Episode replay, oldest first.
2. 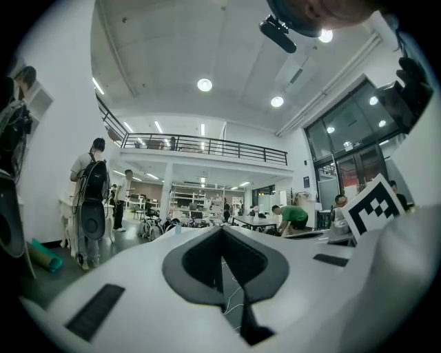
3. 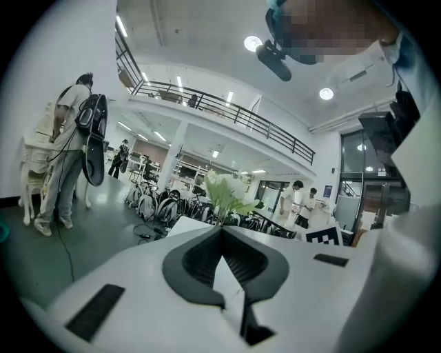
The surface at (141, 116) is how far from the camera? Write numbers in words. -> three hundred twenty-six centimetres
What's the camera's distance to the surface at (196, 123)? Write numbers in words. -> two hundred seventy-one centimetres
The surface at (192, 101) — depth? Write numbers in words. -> three hundred three centimetres
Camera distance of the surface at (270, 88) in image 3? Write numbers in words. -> three hundred nine centimetres
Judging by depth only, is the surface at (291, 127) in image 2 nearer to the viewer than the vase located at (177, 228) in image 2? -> no
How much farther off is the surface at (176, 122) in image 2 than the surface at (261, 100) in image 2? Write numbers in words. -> one hundred sixty centimetres
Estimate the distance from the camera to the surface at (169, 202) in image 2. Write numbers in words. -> three hundred twenty-five centimetres
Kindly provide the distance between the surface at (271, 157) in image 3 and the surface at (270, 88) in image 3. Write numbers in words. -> two hundred eighty-one centimetres
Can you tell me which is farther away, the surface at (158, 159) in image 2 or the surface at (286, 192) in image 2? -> the surface at (286, 192) in image 2
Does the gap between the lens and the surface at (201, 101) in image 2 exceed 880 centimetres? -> no
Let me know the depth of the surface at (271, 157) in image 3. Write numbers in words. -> three hundred thirteen centimetres
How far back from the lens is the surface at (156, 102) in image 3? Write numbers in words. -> two hundred forty-five centimetres
